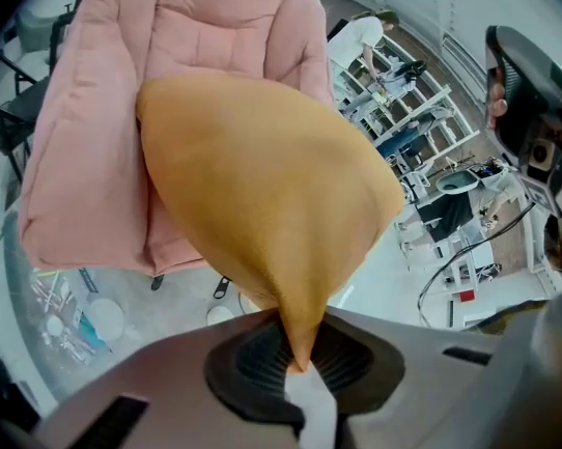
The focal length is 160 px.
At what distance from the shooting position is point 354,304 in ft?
3.85

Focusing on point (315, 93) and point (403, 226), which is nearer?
point (315, 93)

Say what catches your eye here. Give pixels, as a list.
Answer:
- pink seat (92, 157)
- cushion (270, 186)

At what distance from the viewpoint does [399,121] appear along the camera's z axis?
2451mm

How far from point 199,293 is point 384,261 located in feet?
5.81

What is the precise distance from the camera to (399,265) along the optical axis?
163.5 cm

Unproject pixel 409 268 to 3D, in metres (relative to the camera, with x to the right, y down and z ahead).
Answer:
(1.773, 0.602, 1.718)

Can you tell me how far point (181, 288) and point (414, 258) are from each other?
280.1cm

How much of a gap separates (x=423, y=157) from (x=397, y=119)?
1018mm

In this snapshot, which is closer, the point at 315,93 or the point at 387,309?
the point at 315,93

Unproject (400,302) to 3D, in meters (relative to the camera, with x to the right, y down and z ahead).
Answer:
(1.428, 0.941, 1.442)

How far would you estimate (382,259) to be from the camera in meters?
1.51

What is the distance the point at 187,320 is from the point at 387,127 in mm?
4424

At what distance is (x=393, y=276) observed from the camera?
1515 millimetres

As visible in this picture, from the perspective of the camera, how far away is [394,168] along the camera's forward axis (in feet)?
9.56

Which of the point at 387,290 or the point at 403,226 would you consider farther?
the point at 403,226

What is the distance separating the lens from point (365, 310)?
47.28 inches

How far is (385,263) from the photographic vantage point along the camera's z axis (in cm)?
151.3
